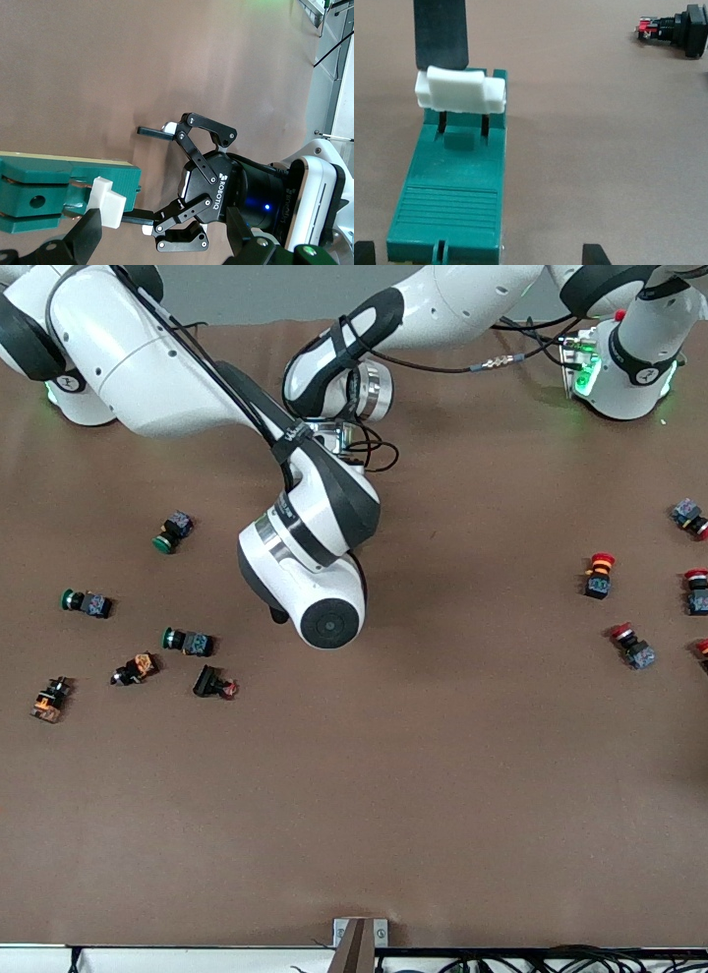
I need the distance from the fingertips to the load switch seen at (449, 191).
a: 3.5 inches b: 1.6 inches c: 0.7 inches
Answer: b
